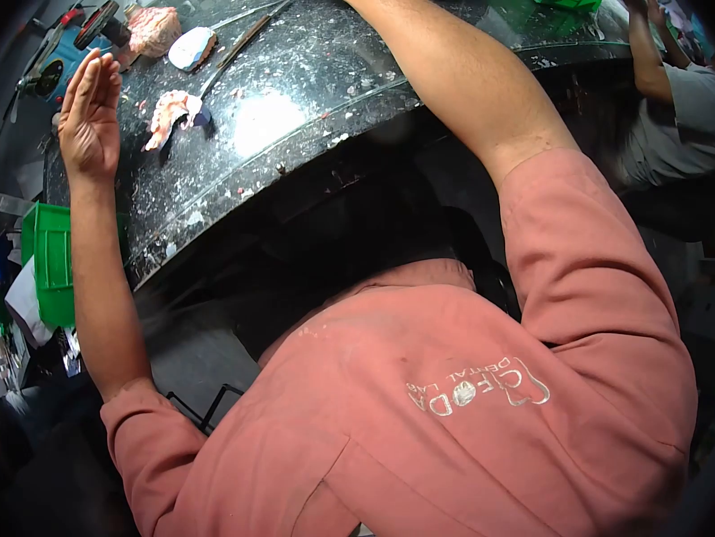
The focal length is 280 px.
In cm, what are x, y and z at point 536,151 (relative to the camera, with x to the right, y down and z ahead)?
(12.6, -8.3, 15.1)

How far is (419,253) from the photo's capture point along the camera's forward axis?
419mm

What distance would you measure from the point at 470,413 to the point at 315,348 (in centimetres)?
18.2

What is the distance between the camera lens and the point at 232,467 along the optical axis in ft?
0.518

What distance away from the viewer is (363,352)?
225 millimetres

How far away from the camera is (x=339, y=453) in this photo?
151 millimetres

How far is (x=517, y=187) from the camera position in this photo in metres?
0.161

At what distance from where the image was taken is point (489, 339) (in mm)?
185

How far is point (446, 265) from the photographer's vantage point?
414 mm

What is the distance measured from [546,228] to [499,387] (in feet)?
0.330

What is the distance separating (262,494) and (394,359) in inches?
5.60

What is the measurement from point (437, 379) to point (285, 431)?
120 mm

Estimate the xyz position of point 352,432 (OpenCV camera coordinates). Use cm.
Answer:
(-0.4, 11.3, 16.6)

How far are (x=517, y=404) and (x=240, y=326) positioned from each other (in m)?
0.474

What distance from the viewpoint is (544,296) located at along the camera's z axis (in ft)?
0.457

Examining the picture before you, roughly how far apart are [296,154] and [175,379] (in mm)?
1330

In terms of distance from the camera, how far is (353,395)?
207 millimetres

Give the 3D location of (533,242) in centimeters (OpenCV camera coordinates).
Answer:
(11.1, -1.7, 14.9)
